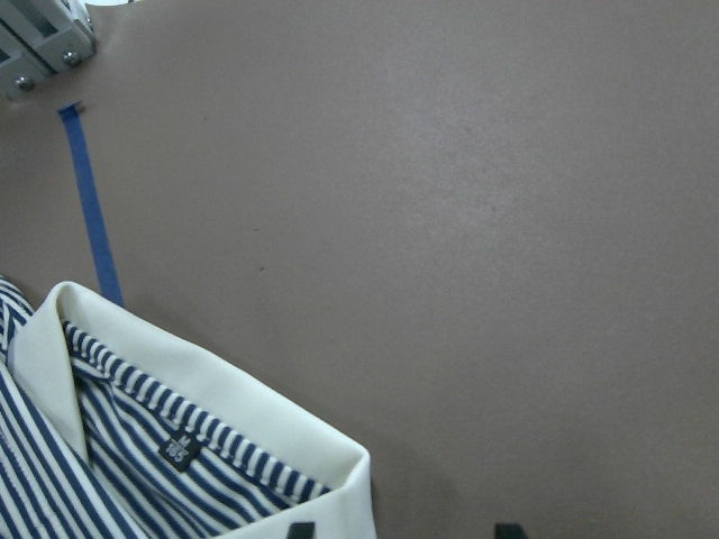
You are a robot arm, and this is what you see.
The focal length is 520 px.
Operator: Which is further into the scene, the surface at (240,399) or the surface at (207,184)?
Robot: The surface at (207,184).
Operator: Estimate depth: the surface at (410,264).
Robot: ~23.0 cm.
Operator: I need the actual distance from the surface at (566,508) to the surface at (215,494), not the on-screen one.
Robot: ~13.2 cm.
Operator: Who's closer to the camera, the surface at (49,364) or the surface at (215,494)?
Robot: The surface at (215,494).
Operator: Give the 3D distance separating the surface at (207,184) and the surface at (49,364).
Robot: ~11.3 cm.
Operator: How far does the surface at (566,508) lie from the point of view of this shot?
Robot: ~18.2 cm.
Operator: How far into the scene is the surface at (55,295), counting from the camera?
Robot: ~24.2 cm.
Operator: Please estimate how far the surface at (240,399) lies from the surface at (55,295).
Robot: ~10.5 cm.
